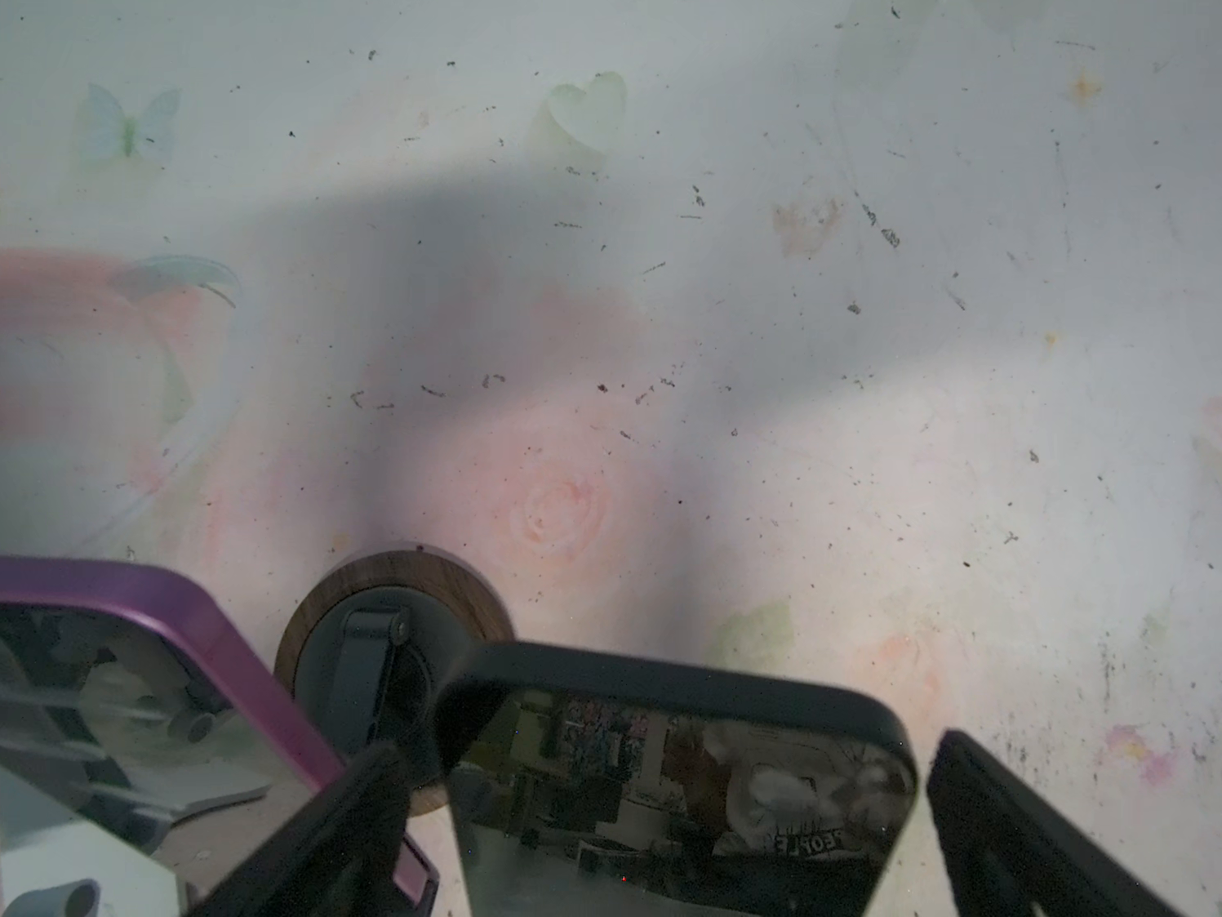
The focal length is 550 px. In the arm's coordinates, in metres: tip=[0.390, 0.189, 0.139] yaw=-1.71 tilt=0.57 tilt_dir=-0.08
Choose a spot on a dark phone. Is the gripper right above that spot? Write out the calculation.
Dark phone: at (678, 794)
Where the gripper would land: (668, 617)
Gap right in the image ≈ 0.004 m
Gap up in the image ≈ 0.004 m
Image right, in the arm's axes = (cos(yaw), sin(yaw)) = (cos(-1.71), sin(-1.71)) = (-0.139, -0.990)
Image up, in the arm's axes = (-sin(yaw), cos(yaw)) = (0.990, -0.139)
Move = gap right × image right + gap up × image up = 0.004 × (-0.139, -0.990) + 0.004 × (0.990, -0.139) = (0.003, -0.005) m
Target = tip + move = (0.390, 0.189) + (0.003, -0.005) = (0.393, 0.184) m
Length of the move = √(0.003² + (-0.005)²) = 0.006 m
Lined up (within 0.02 m)? 0.006 < 0.02, so yes
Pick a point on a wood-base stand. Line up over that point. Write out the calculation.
Wood-base stand: at (388, 570)
Where the gripper would land: (668, 617)
Gap right in the image ≈ -0.110 m
Gap up in the image ≈ 0.016 m
Image right, in the arm's axes = (cos(yaw), sin(yaw)) = (cos(-1.71), sin(-1.71)) = (-0.139, -0.990)
Image up, in the arm's axes = (-sin(yaw), cos(yaw)) = (0.990, -0.139)
Move = gap right × image right + gap up × image up = -0.110 × (-0.139, -0.990) + 0.016 × (0.990, -0.139) = (0.031, 0.107) m
Target = tip + move = (0.390, 0.189) + (0.031, 0.107) = (0.421, 0.296) m
Length of the move = √(0.031² + 0.107²) = 0.111 m
Lined up already (within 0.02 m)? 0.111 ≥ 0.02, so no
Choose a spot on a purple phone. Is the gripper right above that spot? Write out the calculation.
Purple phone: at (74, 700)
Where the gripper would land: (668, 617)
Gap right in the image ≈ -0.108 m
Gap up in the image ≈ 0.006 m (as if seen from straight overhead; perspective puts the point's pixel below the landing spot)
Image right, in the arm's axes = (cos(yaw), sin(yaw)) = (cos(-1.71), sin(-1.71)) = (-0.139, -0.990)
Image up, in the arm's axes = (-sin(yaw), cos(yaw)) = (0.990, -0.139)
Move = gap right × image right + gap up × image up = -0.108 × (-0.139, -0.990) + 0.006 × (0.990, -0.139) = (0.021, 0.106) m
Target = tip + move = (0.390, 0.189) + (0.021, 0.106) = (0.411, 0.295) m
Length of the move = √(0.021² + 0.106²) = 0.108 m
Lined up (within 0.02 m)? 0.108 ≥ 0.02, so no
